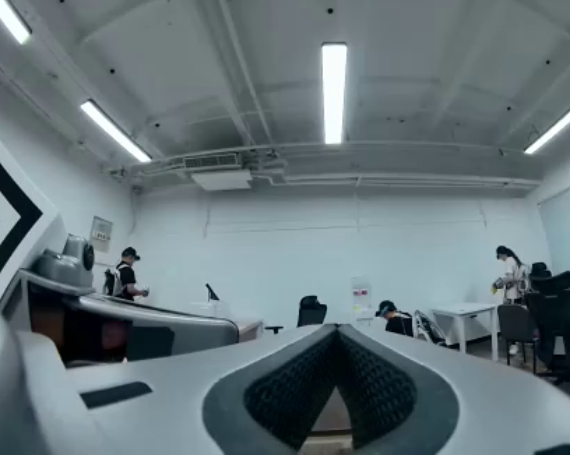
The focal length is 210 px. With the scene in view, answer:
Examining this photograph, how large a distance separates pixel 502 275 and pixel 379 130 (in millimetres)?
3296

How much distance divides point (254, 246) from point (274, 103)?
2110mm

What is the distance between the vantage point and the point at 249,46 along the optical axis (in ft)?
6.415

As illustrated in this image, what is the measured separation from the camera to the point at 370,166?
3.187 metres

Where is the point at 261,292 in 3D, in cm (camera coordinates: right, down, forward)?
(-36.1, 95.8, 314.4)

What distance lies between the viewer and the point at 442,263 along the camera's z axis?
265.8 cm

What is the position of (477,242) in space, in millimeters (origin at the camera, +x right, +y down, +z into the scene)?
(3151, 260, 2600)

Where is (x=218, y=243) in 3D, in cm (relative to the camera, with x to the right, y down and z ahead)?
(-109.7, 26.1, 355.9)

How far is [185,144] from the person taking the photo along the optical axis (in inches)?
135.49

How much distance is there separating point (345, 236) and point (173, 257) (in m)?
2.929

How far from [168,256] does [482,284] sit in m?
5.319

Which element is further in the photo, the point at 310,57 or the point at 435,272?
the point at 435,272

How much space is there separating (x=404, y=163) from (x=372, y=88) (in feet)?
4.585

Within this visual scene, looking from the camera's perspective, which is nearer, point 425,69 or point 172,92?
point 425,69

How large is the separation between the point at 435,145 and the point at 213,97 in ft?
11.636

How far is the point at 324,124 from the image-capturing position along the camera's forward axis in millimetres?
2050

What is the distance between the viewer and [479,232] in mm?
2636

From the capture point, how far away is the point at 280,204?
355.4 cm

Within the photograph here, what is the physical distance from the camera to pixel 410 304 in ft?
8.496

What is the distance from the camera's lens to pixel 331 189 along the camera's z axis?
3.449 metres

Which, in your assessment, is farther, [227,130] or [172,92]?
[227,130]
